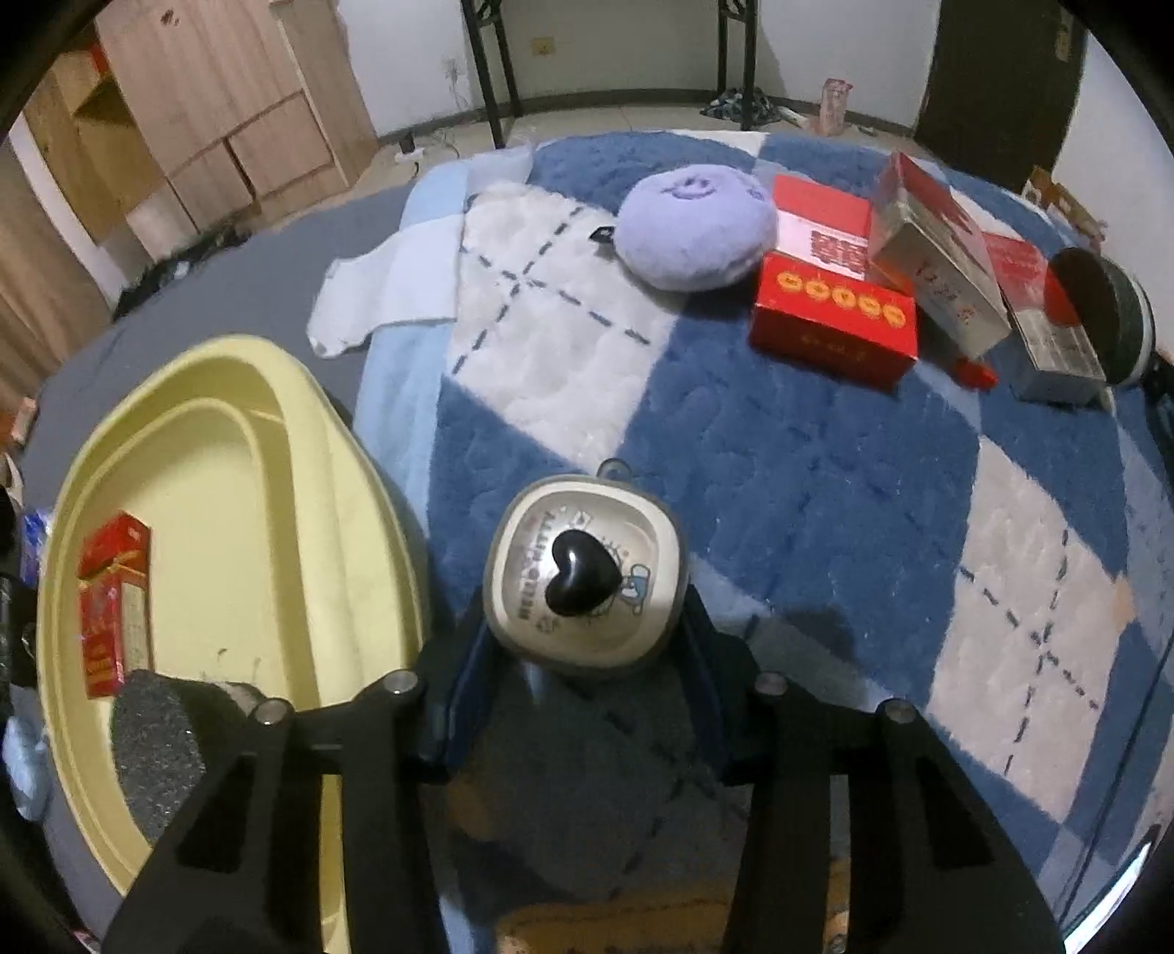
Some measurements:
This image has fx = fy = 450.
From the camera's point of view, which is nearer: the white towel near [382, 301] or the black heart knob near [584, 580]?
the black heart knob
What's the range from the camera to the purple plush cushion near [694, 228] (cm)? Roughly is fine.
approximately 12 centimetres
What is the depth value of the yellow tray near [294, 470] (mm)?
approximately 105 millimetres
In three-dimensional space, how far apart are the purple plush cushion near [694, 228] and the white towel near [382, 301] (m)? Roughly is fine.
approximately 0.13 metres
